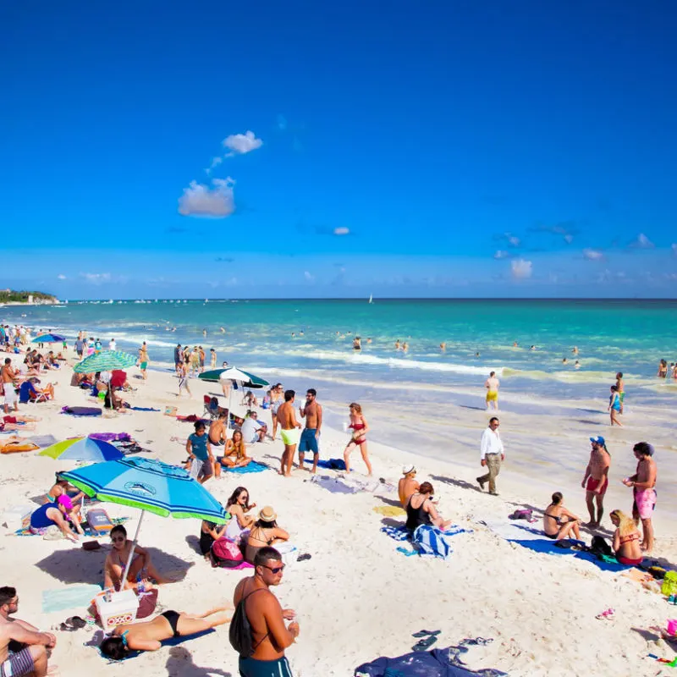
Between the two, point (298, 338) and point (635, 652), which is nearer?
point (635, 652)

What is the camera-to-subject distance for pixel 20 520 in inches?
305

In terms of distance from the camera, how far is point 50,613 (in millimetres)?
5676

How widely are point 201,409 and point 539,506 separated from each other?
11040 mm

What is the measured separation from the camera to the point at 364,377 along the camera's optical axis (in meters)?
26.9

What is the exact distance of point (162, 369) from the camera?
29.0m

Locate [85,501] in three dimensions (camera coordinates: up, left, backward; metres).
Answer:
(-2.45, 3.81, -8.33)

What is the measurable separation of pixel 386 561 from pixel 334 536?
102cm

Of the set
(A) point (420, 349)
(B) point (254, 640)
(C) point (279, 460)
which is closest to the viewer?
(B) point (254, 640)

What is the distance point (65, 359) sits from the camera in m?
29.0

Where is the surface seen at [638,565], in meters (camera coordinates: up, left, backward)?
(-2.98, -3.93, -7.26)

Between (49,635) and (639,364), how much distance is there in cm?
3678

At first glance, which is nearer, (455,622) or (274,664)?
(274,664)

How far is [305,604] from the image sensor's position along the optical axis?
6191 millimetres

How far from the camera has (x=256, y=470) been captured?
1077cm

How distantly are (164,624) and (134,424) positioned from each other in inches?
372

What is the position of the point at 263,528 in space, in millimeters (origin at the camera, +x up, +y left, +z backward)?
(-2413, 951, -7031)

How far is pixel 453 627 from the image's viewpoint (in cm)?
575

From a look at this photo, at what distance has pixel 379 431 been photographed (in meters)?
15.4

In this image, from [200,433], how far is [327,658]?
5044 mm

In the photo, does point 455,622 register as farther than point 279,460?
No

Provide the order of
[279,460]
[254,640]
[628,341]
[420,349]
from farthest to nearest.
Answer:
[628,341], [420,349], [279,460], [254,640]

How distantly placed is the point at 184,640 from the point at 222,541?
1.77m
